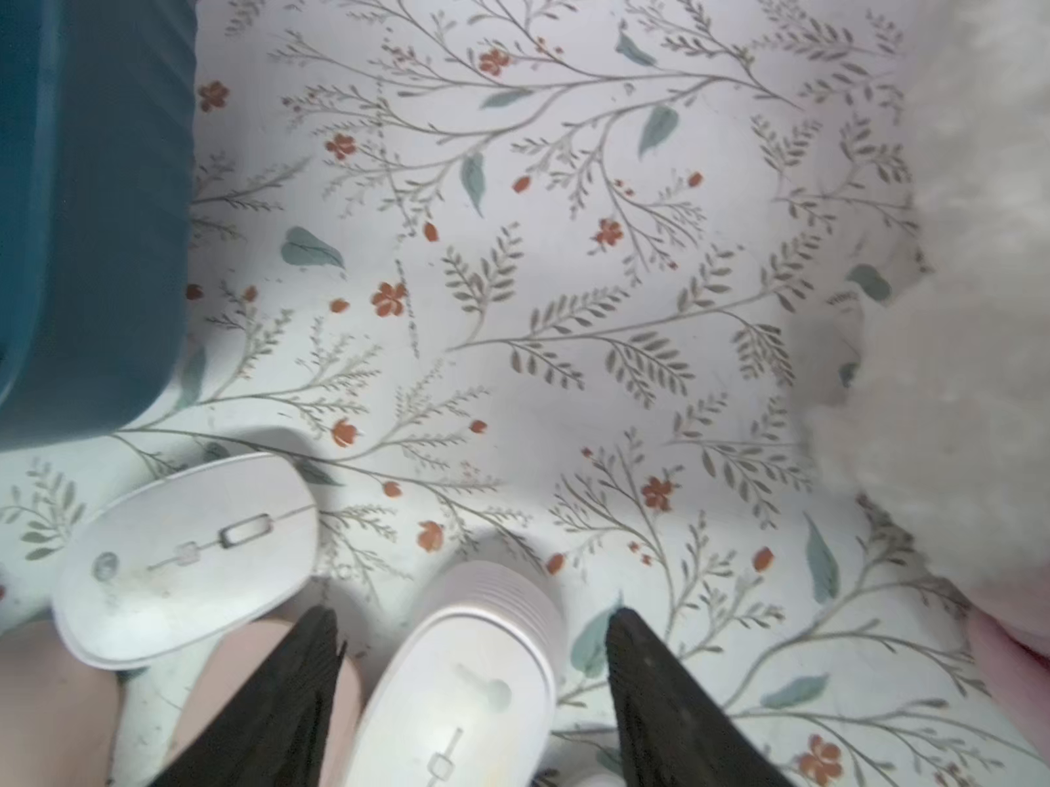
- gripper opening for the white mouse at (198, 550): 2.2 inches
